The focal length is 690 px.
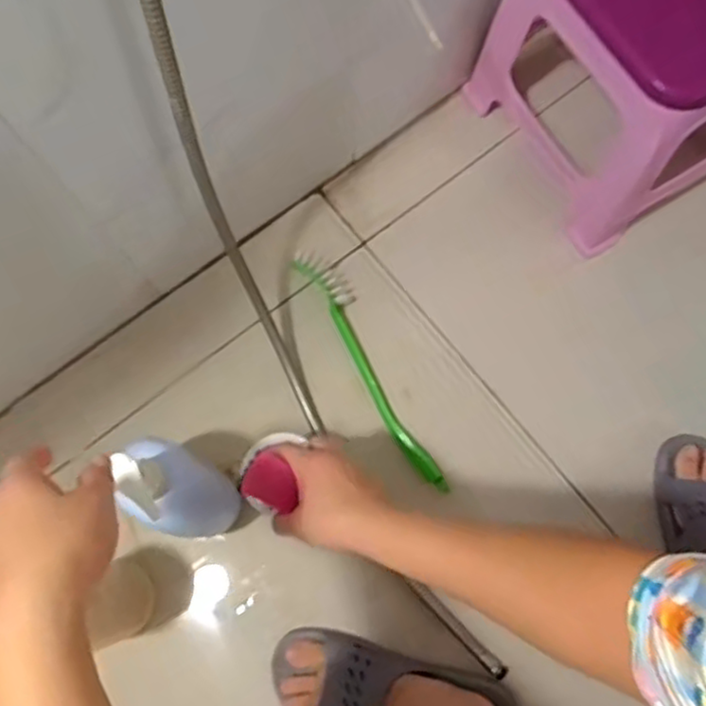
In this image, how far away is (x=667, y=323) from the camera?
1213 millimetres

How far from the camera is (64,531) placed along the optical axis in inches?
13.82

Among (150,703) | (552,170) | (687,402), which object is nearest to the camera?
(150,703)

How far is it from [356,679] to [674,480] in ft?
1.38

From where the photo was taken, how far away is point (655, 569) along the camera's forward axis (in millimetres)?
378

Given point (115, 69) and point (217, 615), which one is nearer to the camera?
point (115, 69)

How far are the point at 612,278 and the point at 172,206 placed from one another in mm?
847

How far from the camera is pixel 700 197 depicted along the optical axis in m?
1.10

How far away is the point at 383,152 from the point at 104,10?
52.1cm

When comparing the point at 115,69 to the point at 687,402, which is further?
the point at 687,402

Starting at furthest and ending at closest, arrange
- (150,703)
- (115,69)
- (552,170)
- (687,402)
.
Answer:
(687,402), (552,170), (150,703), (115,69)

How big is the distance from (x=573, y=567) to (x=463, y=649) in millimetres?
395

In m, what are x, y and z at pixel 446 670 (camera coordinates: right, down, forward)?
(0.101, 0.340, 0.744)

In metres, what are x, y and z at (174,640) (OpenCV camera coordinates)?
(-0.203, 0.328, 0.812)

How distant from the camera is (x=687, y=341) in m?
1.20

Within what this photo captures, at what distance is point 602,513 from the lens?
32.09 inches

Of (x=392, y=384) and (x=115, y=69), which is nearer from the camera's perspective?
(x=115, y=69)

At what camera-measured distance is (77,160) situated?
0.60m

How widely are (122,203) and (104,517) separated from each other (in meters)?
0.39

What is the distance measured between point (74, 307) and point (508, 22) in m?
0.62

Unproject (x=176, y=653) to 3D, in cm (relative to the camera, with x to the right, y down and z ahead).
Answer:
(-20.0, 34.2, 80.9)

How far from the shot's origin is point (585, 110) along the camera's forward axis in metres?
0.89

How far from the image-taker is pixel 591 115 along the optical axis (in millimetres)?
884
